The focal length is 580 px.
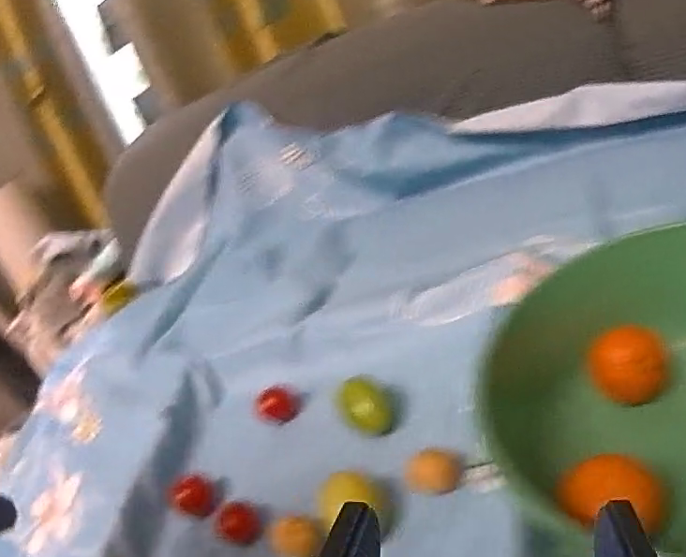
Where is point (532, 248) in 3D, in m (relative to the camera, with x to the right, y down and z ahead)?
(0.148, -0.026, 0.439)

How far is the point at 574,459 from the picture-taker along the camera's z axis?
0.26 meters

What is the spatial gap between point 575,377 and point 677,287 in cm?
7.6

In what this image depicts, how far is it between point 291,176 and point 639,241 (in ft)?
1.67

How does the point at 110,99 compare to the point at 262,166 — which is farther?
the point at 110,99

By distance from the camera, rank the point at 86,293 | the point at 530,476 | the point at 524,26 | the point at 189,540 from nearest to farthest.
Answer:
the point at 530,476 → the point at 189,540 → the point at 524,26 → the point at 86,293

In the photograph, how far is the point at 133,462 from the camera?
0.46 meters

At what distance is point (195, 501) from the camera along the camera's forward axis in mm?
361

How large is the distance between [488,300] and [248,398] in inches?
8.25

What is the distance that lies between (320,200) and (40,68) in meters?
0.91

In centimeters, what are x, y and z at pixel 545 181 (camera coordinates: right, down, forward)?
(19.9, -10.2, 55.0)

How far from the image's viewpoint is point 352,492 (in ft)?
0.94

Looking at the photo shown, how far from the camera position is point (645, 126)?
54.5cm

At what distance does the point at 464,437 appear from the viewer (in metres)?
0.32

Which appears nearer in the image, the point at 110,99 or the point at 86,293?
the point at 86,293

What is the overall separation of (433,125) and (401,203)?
97 millimetres

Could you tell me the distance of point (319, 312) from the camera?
46.8 centimetres

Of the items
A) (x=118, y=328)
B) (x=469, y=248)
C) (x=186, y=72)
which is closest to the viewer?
(x=469, y=248)

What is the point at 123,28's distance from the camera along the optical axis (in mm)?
1064

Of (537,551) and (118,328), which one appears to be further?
(118,328)

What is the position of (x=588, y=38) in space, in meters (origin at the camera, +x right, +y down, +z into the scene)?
(0.261, -0.286, 0.582)

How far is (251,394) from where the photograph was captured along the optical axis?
18.23 inches

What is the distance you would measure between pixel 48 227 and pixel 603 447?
1.35m
